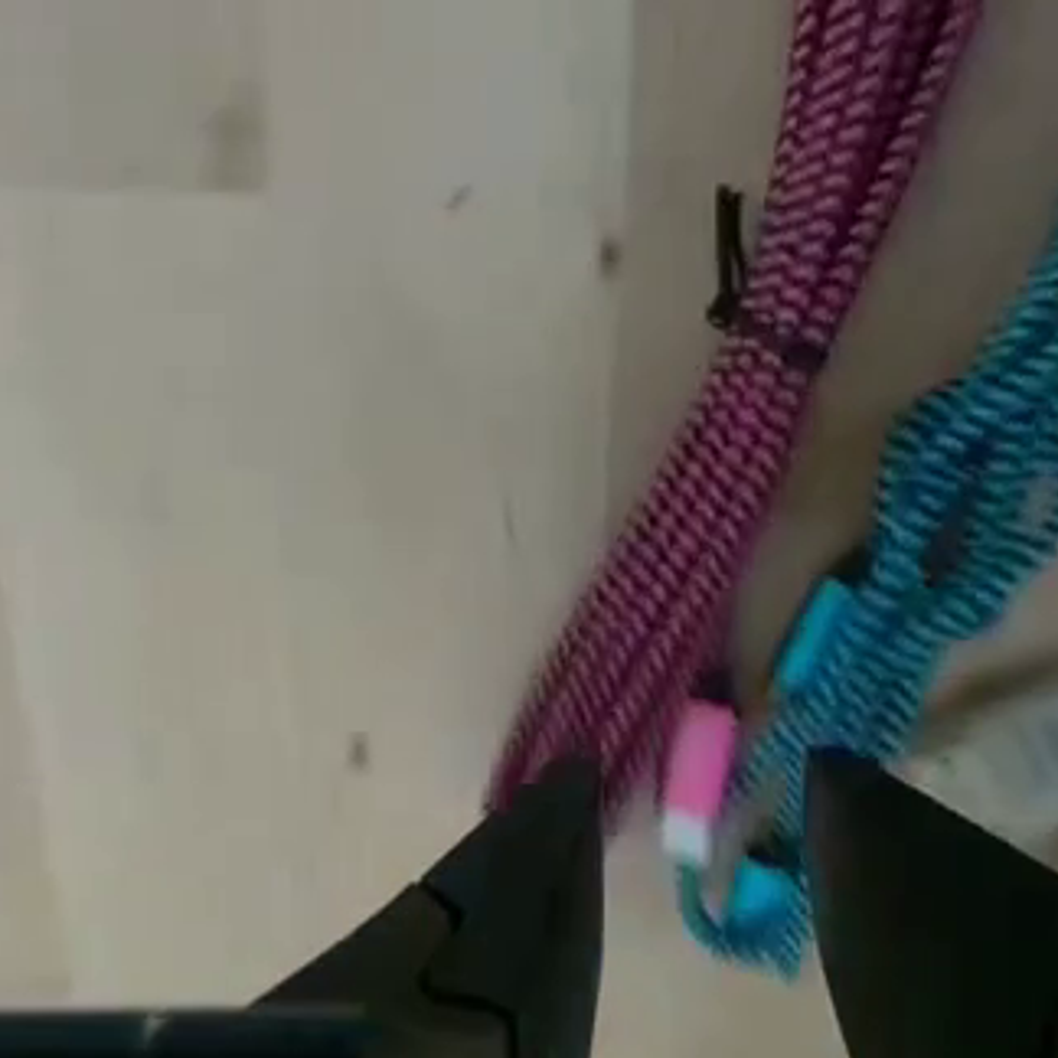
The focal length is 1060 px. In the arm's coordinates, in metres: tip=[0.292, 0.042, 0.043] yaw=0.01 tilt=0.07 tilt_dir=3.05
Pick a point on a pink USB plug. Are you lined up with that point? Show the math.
Pink USB plug: at (697, 778)
Spot straight below the gripper: (692, 617)
Gap right in the image ~ 0.001 m
Gap up in the image ~ -0.024 m
Image right, in the arm's axes = (cos(yaw), sin(yaw)) = (cos(0.01), sin(0.01)) = (1.000, 0.010)
Image up, in the arm's axes = (-sin(yaw), cos(yaw)) = (-0.010, 1.000)
Move = gap right * image right + gap up * image up = 0.001 * (1.000, 0.010) + (-0.024) * (-0.010, 1.000) = (0.001, -0.024) m
New position = tip + move = (0.292, 0.042) + (0.001, -0.024) = (0.293, 0.018) m
Distance to move = sqrt(0.001**2 + (-0.024)**2) = 0.024 m
Lined up (within 0.02 m)? 0.024 >= 0.02, so no
